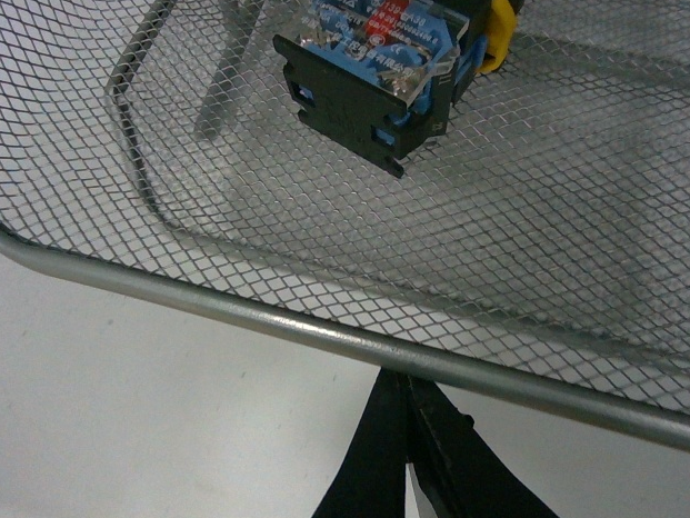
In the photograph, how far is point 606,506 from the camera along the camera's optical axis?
157mm

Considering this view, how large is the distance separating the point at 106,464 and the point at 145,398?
2.9 centimetres

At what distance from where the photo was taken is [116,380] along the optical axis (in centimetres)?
18.7

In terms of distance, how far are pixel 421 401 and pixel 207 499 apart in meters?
0.130

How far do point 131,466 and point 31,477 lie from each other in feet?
0.139

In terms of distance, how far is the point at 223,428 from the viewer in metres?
0.176

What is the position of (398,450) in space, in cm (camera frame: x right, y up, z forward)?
(0.9, -3.1, 7.0)

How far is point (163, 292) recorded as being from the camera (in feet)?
0.275

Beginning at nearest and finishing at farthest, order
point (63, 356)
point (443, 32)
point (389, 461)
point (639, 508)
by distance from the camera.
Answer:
point (389, 461)
point (443, 32)
point (639, 508)
point (63, 356)

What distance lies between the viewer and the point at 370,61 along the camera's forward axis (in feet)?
0.308

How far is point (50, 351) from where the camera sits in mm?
194

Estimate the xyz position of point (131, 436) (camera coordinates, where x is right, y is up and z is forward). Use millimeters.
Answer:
(-87, -72, 178)

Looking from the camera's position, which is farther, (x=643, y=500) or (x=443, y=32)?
(x=643, y=500)

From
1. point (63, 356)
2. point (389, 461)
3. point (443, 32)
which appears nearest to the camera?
point (389, 461)

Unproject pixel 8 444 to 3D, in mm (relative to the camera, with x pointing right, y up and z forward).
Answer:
(-141, -77, 182)

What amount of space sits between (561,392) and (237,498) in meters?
0.137

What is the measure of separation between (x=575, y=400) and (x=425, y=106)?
0.221ft

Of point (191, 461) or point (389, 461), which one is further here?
point (191, 461)

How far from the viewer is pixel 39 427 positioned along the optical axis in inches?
7.22

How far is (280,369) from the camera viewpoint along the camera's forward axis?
0.181 metres

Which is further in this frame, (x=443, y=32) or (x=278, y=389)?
(x=278, y=389)

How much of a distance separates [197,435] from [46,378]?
7.4 cm

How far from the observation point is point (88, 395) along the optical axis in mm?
186
